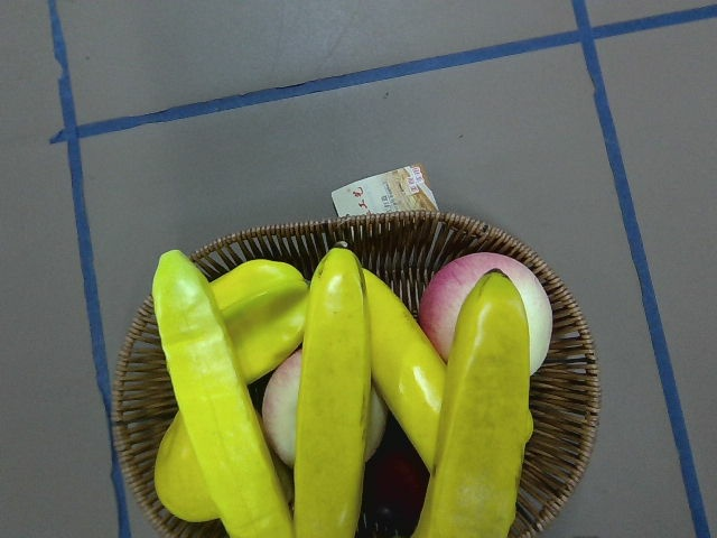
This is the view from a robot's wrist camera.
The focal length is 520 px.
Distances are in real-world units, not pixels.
The vector from the point at (690, 186) to the point at (477, 352) has a length of 25.2 cm.
From the lens, the point at (37, 276) is about 38.7 cm away.
Looking through the camera, the point at (163, 163) is about 39.3 cm away.
In camera coordinates, the point at (690, 186) has a depth of 38.3 cm.
Looking at the point at (76, 331) and the point at (477, 352), the camera sits closer to the point at (477, 352).
distance from the point at (37, 276) to the point at (183, 75) is roughly 18.7 cm
